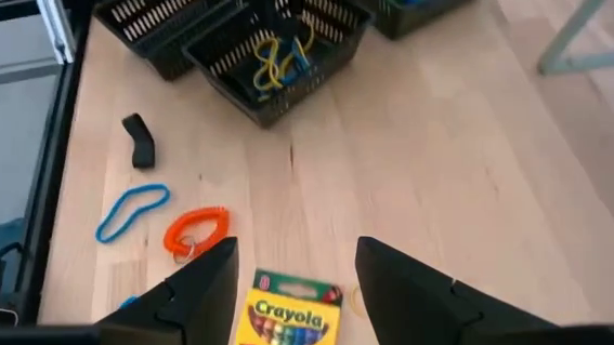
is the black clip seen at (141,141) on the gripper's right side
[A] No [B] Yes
[A] No
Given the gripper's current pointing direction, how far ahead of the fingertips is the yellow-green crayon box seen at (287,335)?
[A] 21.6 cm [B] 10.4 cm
[B] 10.4 cm
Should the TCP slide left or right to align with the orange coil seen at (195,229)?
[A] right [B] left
[B] left
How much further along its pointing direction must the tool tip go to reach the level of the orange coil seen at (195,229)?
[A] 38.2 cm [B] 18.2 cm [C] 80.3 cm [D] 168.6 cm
[B] 18.2 cm
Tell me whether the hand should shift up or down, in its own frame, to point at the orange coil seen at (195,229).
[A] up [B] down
[B] down
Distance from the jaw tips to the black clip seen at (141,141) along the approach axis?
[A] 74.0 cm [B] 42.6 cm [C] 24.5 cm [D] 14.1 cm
[C] 24.5 cm
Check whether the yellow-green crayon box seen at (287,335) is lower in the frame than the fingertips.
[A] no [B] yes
[B] yes
